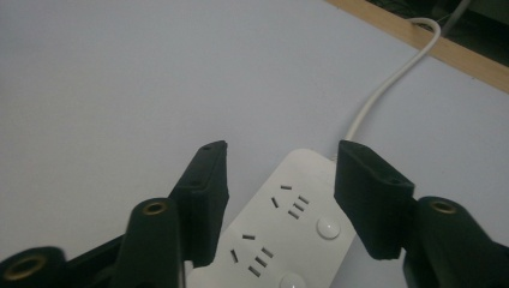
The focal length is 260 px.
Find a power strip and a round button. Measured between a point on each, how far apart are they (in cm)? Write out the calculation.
Power strip: pixel (285, 241), depth ~ 15.9 cm
Round button: pixel (328, 227), depth ~ 16.3 cm
Difference across the image ~ 2.9 cm
Depth difference = 16.3 - 15.9 = 0.4 cm
Distance = sqrt(difference across the image**2 + depth difference**2) = sqrt(2.9**2 + 0.4**2) = 2.9 cm
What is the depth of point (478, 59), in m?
0.349
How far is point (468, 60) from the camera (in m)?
0.343
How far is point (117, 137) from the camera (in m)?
0.231
